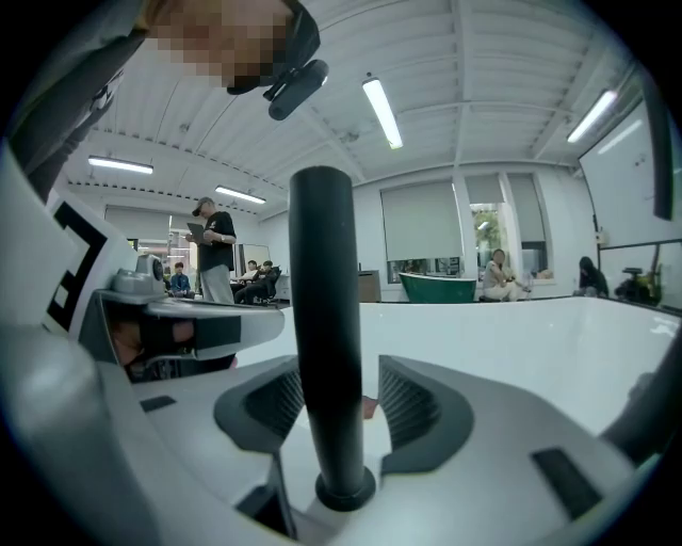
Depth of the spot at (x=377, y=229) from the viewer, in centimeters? The spot at (x=377, y=229) sits about 326.1 centimeters away.
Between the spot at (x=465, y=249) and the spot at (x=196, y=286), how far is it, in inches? Roughly 238.3 inches.
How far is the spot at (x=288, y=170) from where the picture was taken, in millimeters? Maybe 2708 millimeters.
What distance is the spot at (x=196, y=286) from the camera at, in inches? 129.4 inches.
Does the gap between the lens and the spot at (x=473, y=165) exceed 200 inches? No.
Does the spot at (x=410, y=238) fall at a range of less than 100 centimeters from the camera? No.
